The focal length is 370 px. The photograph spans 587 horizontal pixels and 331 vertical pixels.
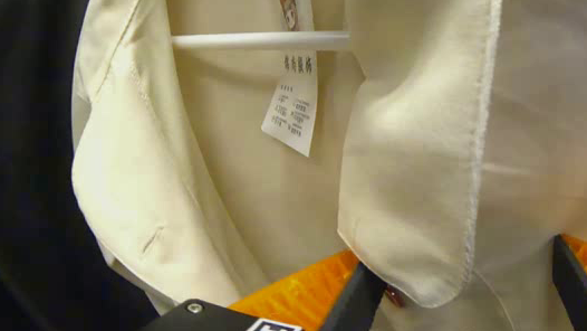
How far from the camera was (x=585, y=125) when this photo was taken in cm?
7.7

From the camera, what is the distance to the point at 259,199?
195 millimetres

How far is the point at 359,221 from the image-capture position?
4.37 inches

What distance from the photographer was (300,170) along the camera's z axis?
0.170 metres

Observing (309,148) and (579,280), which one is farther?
(309,148)

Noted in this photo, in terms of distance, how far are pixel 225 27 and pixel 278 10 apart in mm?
34

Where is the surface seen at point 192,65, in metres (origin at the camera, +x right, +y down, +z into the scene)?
(-0.057, -0.054, 0.180)

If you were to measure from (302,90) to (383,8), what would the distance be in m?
0.070

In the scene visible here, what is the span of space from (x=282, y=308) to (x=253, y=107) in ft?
0.353

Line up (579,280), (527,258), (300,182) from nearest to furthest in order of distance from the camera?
(579,280) < (527,258) < (300,182)

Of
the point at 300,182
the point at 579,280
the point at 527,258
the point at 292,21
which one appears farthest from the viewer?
the point at 300,182

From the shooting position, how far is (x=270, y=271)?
0.688ft

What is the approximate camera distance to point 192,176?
0.564 ft

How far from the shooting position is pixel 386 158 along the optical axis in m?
0.088

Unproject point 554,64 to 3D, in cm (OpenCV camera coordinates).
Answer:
(6.9, -3.0, 7.3)

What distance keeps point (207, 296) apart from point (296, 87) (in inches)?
4.37

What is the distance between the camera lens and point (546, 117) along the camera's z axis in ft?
0.275

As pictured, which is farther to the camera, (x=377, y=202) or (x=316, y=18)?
(x=316, y=18)

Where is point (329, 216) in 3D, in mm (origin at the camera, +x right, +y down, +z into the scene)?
(16, 27, 170)

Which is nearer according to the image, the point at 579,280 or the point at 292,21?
the point at 579,280

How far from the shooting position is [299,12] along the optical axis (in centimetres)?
14.0

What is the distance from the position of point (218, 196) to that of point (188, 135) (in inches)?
1.65

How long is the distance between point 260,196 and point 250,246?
1.54 inches
